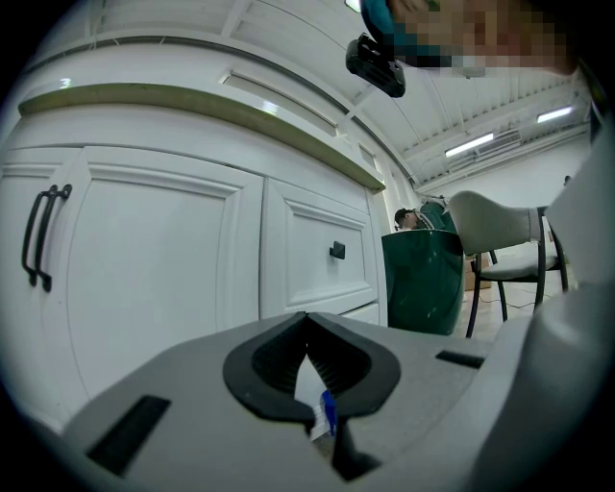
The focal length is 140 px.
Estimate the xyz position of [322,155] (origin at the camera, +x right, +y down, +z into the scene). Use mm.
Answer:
(36, -194, 286)

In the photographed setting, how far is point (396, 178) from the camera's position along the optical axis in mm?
2848

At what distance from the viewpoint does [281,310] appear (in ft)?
0.600

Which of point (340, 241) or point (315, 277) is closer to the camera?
point (315, 277)

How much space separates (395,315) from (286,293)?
36.41 inches

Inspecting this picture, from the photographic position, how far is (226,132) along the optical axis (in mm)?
180

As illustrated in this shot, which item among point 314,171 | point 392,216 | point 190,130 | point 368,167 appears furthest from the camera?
point 392,216

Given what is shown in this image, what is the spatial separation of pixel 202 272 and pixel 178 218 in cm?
6.9

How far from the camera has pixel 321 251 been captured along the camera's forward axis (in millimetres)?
255

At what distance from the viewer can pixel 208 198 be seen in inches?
6.25

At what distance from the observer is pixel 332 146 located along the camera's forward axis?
10.59 inches

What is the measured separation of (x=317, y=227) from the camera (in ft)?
0.850

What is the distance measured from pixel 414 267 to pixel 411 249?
0.344ft

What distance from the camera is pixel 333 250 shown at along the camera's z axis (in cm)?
25.2

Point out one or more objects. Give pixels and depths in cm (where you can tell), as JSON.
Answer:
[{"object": "dark green bin", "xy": [423, 278], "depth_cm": 66.2}, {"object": "chair", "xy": [500, 231]}]

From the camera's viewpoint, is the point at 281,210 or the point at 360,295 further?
the point at 360,295

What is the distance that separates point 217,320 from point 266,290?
2.72 inches

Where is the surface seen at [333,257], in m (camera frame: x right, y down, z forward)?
(0.054, 0.025, 0.273)
